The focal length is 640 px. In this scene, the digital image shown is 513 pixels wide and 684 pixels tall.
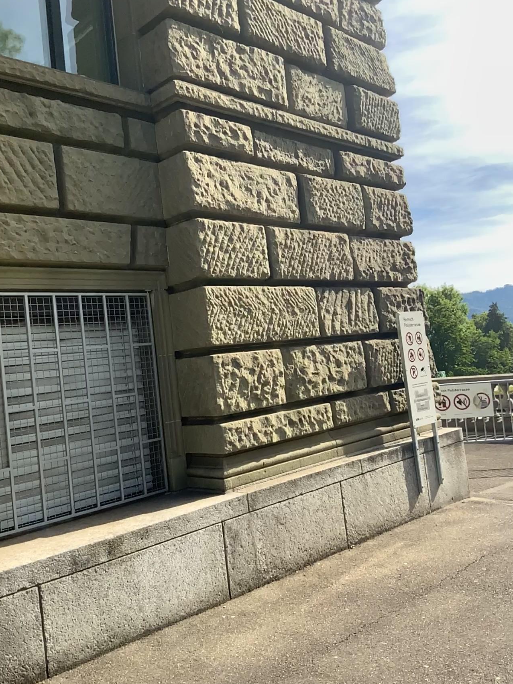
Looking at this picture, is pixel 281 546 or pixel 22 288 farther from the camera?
pixel 281 546

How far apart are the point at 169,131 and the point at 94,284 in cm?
130

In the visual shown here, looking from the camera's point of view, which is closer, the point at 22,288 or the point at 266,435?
the point at 22,288

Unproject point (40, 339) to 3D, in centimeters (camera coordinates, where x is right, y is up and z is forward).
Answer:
(-146, 2, 434)

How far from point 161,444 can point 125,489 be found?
44cm

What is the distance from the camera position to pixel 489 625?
357 centimetres

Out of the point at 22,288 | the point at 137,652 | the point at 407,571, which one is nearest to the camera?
the point at 137,652

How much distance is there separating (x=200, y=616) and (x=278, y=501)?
1012 millimetres

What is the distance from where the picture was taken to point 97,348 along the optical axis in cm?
466

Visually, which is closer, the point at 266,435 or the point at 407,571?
the point at 407,571

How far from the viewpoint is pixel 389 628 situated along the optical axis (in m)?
3.60

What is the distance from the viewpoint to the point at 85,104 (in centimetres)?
446

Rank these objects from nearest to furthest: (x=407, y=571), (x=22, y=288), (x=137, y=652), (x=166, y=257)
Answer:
(x=137, y=652)
(x=22, y=288)
(x=407, y=571)
(x=166, y=257)

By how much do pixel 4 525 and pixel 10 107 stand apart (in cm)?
265

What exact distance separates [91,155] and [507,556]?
407 cm

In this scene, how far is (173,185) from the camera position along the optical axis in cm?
482

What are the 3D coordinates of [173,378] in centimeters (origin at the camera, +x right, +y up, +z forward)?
(-63, -27, 488)

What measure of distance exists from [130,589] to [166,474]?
47.4 inches

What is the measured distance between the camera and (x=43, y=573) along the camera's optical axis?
3.45m

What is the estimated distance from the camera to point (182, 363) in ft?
15.9

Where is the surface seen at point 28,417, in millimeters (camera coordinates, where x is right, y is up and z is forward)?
(-1495, -494, 4219)

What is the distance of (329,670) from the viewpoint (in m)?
3.20

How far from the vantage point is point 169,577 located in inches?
159
